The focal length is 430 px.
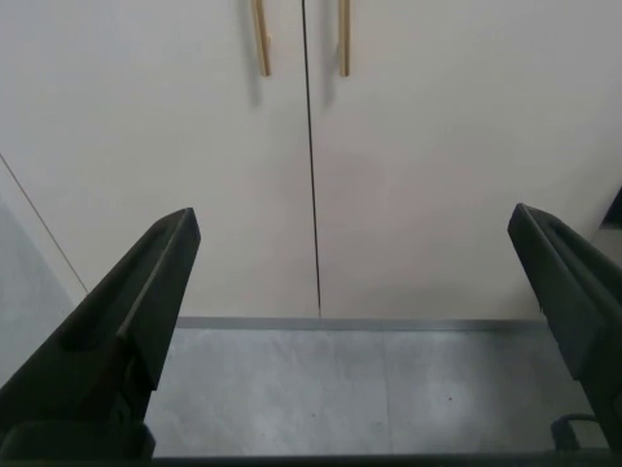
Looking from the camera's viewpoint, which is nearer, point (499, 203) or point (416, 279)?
point (499, 203)

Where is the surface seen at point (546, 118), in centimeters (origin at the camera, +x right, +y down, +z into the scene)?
(27.2, -13.3, 47.8)

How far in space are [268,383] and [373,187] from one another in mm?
444

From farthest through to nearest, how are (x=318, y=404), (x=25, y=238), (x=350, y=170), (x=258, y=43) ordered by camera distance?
(x=318, y=404)
(x=25, y=238)
(x=350, y=170)
(x=258, y=43)

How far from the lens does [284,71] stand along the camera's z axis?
1.476 ft

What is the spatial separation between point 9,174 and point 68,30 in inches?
8.80

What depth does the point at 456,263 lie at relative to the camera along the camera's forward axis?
648 mm

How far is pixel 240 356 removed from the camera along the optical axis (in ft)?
2.714

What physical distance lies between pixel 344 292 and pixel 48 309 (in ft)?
1.522

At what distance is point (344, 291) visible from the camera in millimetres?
700

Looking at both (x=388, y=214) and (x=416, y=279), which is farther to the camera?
(x=416, y=279)

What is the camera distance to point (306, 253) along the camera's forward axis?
2.100 ft

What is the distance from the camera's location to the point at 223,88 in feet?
1.519

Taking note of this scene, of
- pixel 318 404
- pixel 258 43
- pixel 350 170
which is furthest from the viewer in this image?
pixel 318 404

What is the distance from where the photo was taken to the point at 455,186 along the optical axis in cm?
54.8

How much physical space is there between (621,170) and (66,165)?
2.298ft

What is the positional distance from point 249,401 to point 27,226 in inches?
17.97

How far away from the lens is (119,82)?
46.0 centimetres

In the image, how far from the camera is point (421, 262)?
64.8 cm

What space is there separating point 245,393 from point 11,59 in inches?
24.00

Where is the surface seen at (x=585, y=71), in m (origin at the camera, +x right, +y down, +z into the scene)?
(0.293, -0.173, 0.439)

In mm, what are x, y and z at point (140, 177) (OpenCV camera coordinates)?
(-217, -72, 545)

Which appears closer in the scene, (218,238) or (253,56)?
(253,56)
